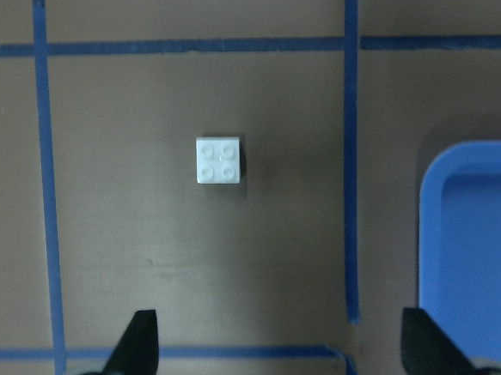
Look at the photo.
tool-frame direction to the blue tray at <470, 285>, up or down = down
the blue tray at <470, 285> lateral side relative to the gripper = right
